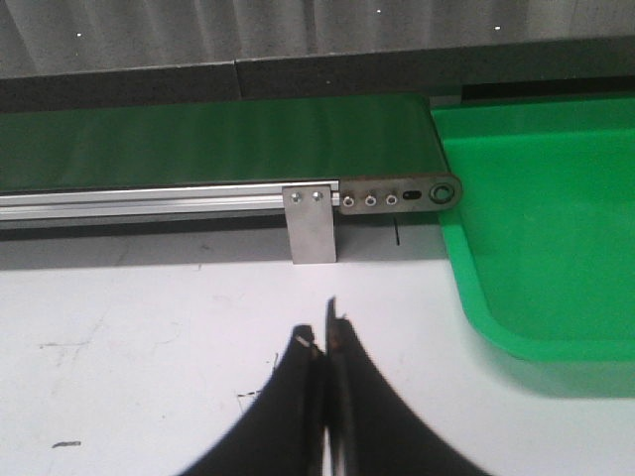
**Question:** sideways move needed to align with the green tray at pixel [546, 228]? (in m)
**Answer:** 0.173 m to the right

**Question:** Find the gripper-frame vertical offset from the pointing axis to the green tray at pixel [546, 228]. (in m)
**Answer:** 0.063 m down

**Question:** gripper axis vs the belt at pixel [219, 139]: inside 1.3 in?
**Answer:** No

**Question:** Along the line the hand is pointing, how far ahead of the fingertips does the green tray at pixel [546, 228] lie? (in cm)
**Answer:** Approx. 25.7 cm

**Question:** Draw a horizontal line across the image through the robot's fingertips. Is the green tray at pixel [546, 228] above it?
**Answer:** Yes

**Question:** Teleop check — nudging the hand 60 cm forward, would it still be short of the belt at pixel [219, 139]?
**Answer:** No

